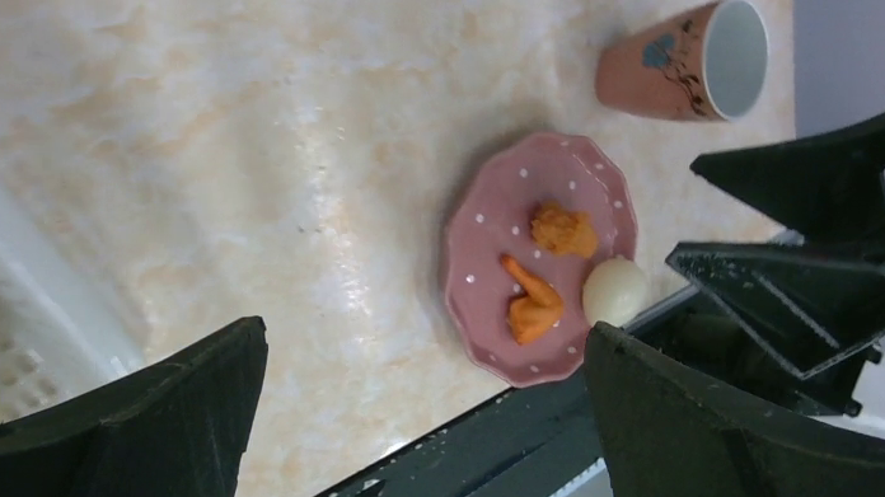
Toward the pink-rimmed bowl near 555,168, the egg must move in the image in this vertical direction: up.
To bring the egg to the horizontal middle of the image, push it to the left.
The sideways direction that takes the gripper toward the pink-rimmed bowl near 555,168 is right.
